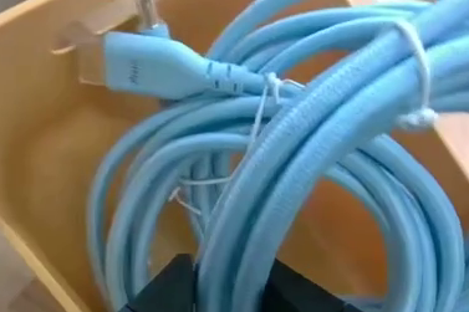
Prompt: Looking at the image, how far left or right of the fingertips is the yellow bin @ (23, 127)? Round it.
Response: left by 3 inches

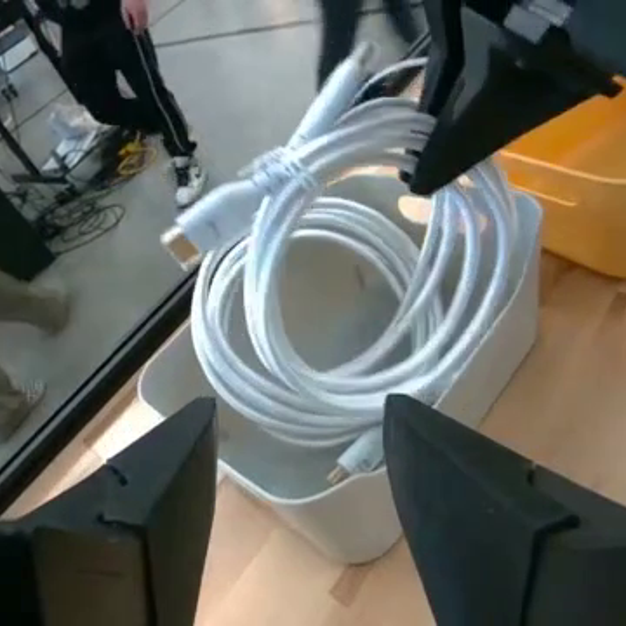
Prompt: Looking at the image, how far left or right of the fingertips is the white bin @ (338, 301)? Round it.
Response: right by 2 inches

